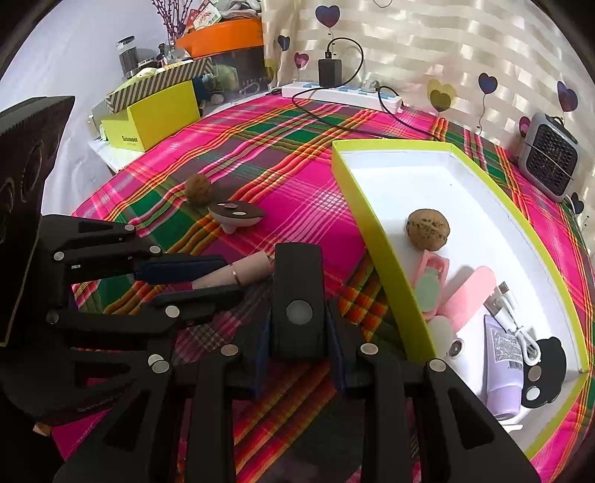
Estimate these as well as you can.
How far back from the lens is the point at [411, 277] (centimetres)? Digits only.

13.7

Figure out whether the point at [429, 294] or the point at [420, 112] is nearer the camera.

point at [429, 294]

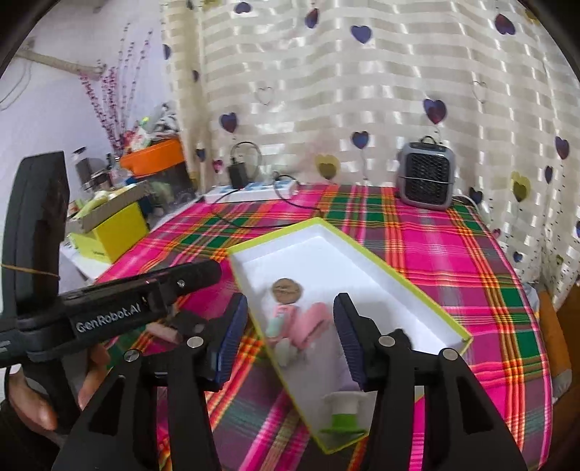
How far back from the lens is the point at [224, 327] (centimetres)? Digits only.

8.7

Figure out whether the point at [334, 231] or the point at [276, 382] is nearer the camera.

point at [276, 382]

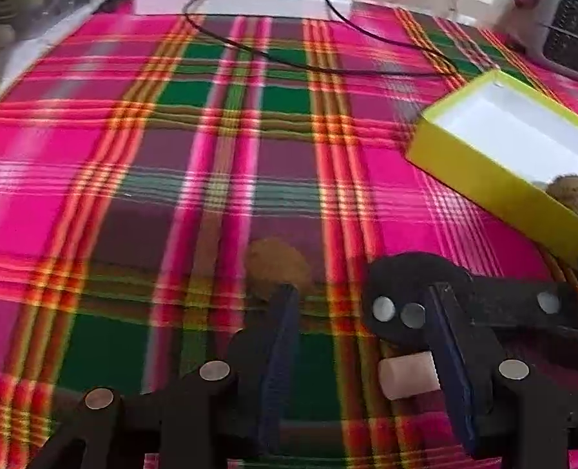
How far back from the lens is the point at [78, 439] (centimetres)? Digits only.

6.3

Figure out whether the point at [381, 204] or the point at [298, 379] is nearer the camera.

point at [298, 379]

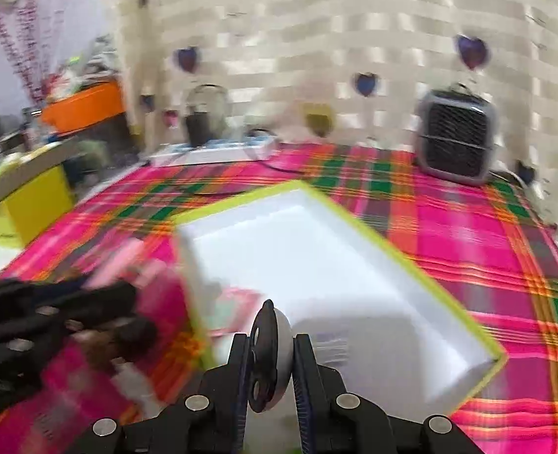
How far back from the lens is the point at [332, 403] (centimetres)? Digits only.

7.2

Figure out whether the point at [356, 434] or the point at [139, 39] is nearer the camera.

point at [356, 434]

